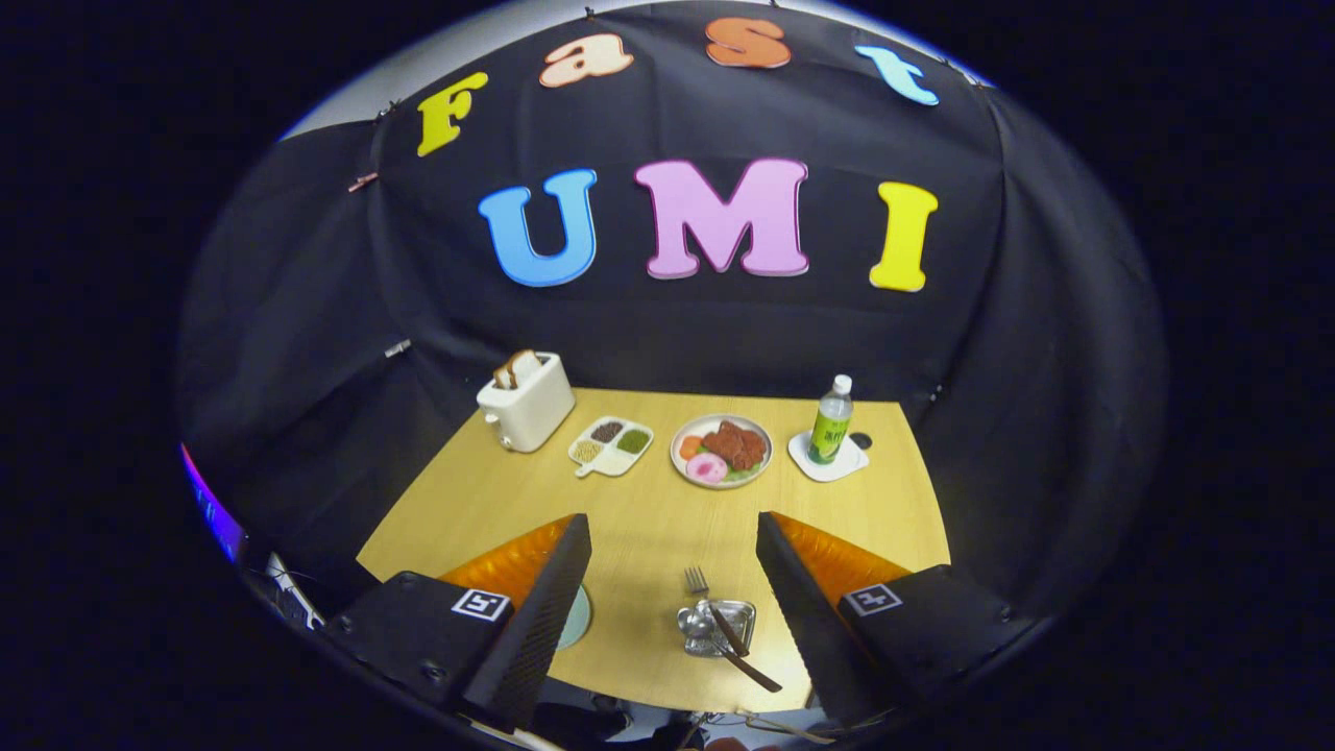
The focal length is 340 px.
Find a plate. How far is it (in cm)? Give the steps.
Pixel: (702, 426)
Opposite edges: (670, 451), (773, 451)
Apparent span = 773 − 670 = 103 px
Physical span ≈ 21.1 cm
Distance = focal length × physical span ÷ apparent span = 340 × 21.1 ÷ 103 = 69.7 cm
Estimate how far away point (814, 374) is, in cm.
81.7
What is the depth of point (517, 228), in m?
0.687
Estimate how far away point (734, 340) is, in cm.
79.7
